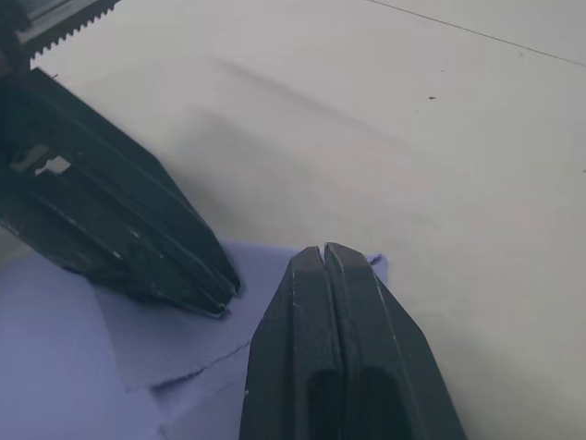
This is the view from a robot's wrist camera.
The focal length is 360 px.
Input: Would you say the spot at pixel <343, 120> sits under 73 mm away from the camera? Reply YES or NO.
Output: NO
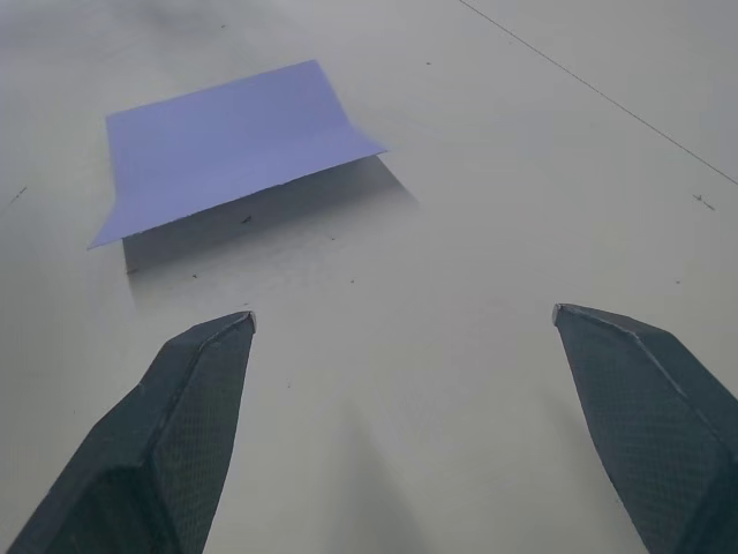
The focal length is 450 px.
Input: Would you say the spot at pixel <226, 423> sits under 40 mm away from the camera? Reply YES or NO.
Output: NO
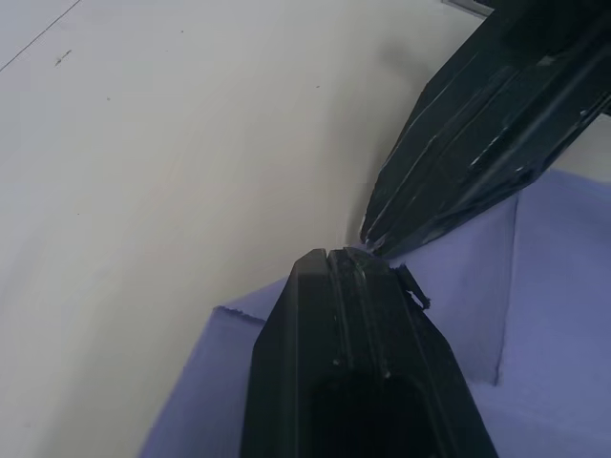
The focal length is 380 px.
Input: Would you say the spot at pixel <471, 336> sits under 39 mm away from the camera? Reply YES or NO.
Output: NO
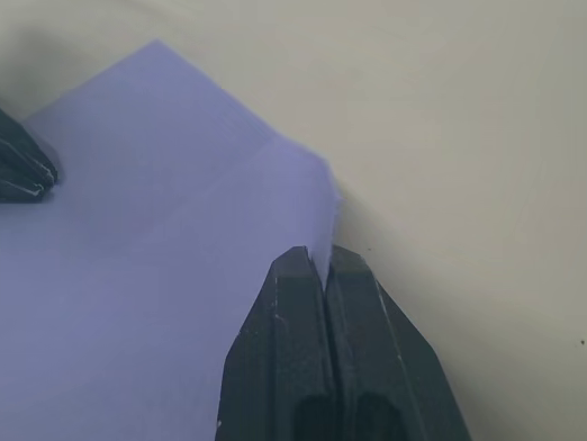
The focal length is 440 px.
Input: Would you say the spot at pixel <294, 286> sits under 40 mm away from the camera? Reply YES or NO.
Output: NO
